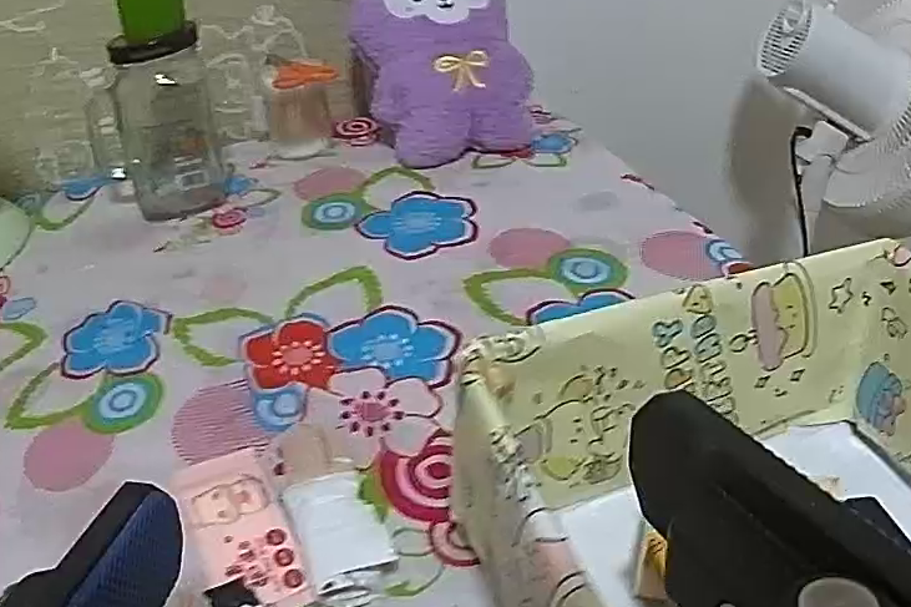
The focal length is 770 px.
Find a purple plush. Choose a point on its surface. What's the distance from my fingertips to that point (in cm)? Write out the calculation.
Where the fingertips would meet: pixel (492, 471), depth ≈ 13.1 cm
Purple plush: pixel (426, 21), depth ≈ 59.5 cm
Ahead = object depth − fingertip depth = 59.5 − 13.1 = 46.4 cm
Right of the fingertips ≈ -5.4 cm
Down from the fingertips ≈ -23.6 cm
Distance = √(ahead² + right² + down²) = √(46.4² + (-5.4)² + (-23.6)²) = 52.3 cm
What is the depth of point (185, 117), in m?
0.527
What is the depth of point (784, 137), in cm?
95.0
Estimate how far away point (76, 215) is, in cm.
57.8
